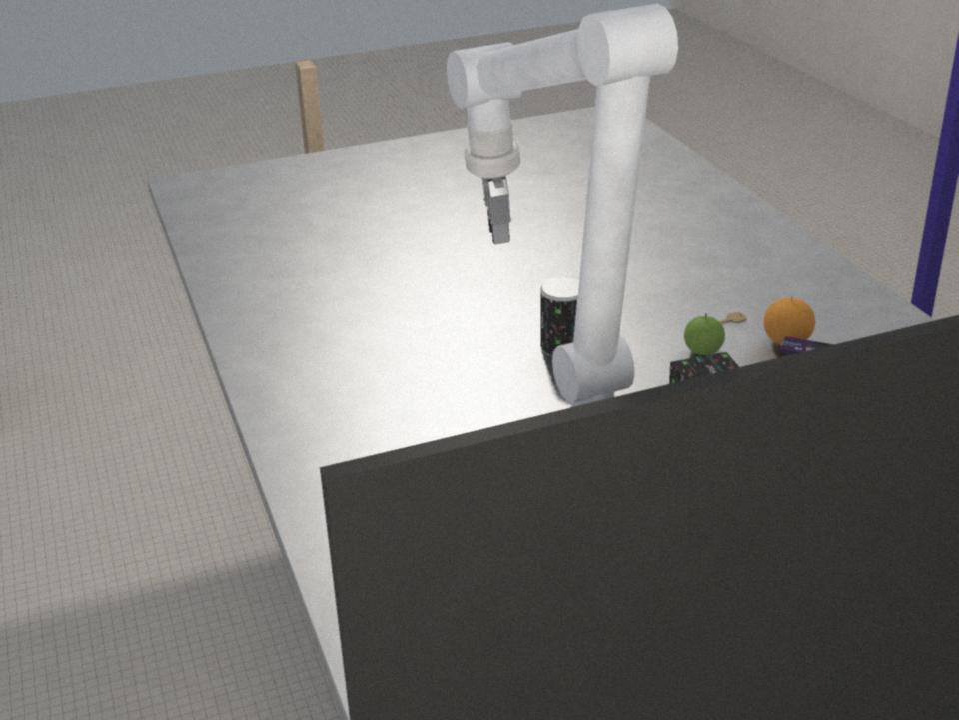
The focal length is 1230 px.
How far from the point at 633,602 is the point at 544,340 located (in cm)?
74.4

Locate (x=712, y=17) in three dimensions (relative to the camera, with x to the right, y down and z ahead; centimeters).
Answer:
(119.9, -175.8, 630.3)

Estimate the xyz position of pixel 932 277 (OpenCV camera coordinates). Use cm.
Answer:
(127.4, -23.2, 345.0)

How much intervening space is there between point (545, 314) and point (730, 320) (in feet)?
1.090

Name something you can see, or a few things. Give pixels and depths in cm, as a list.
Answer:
- can (557, 312): 190.0 cm

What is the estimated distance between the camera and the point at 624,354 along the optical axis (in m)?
1.599

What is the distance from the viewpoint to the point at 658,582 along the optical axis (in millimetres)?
1254

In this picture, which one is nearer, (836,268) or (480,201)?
(836,268)

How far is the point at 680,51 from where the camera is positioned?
5989 mm

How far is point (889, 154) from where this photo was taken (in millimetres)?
4815

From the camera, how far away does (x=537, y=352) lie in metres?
1.963

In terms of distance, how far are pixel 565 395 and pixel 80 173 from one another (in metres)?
3.763

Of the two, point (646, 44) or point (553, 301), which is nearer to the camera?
point (646, 44)

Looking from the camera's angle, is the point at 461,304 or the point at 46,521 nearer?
the point at 461,304

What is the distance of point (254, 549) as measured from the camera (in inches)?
113.81

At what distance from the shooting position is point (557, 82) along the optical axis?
1.474 meters

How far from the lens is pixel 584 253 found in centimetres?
149.8

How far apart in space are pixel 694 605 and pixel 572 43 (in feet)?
2.090
